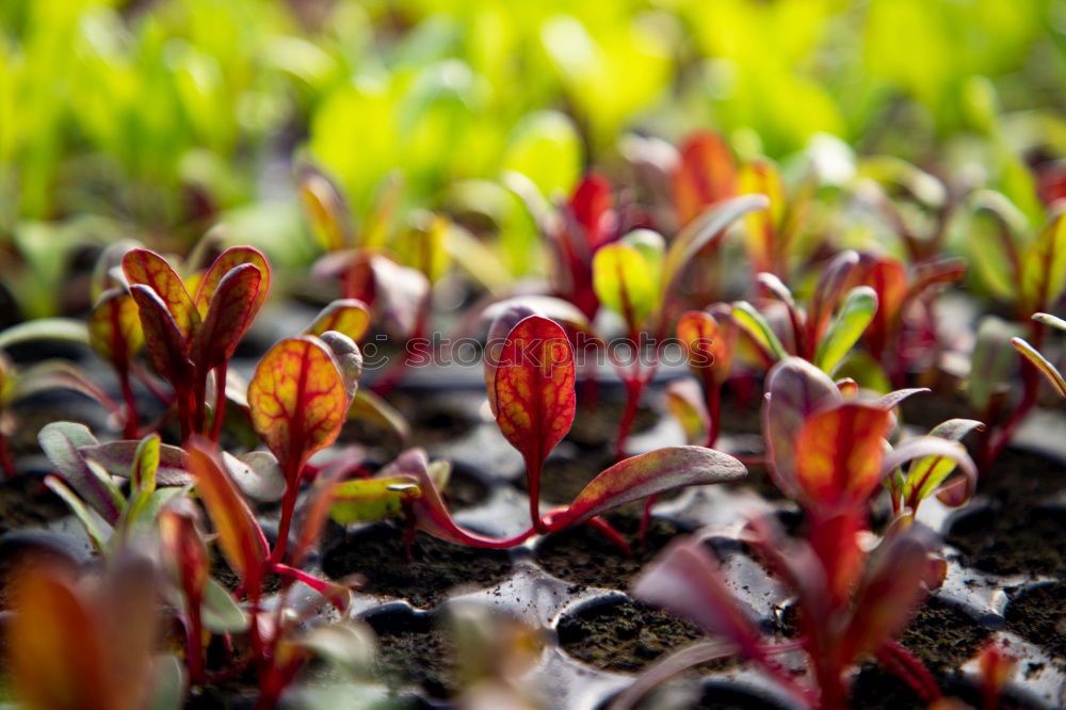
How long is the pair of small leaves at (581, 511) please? Tip to tip, the pair of small leaves at (581, 511) measures about 6.3 cm.
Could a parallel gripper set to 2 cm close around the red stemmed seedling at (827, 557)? No
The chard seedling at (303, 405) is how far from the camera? Looking through the camera, the chard seedling at (303, 405) is about 21.5 cm away.
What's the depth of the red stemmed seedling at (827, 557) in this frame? The range from the camera to the red stemmed seedling at (827, 557) is 19.1 cm.
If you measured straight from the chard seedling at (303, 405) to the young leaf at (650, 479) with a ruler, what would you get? Between the chard seedling at (303, 405) and the young leaf at (650, 479), the distance is 5.4 cm.
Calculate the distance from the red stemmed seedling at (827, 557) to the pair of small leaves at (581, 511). A straight line from the red stemmed seedling at (827, 557) to the pair of small leaves at (581, 511) would be 4.7 cm long.
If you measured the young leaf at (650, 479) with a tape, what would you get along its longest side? Measured end to end, the young leaf at (650, 479) is approximately 3.0 cm.
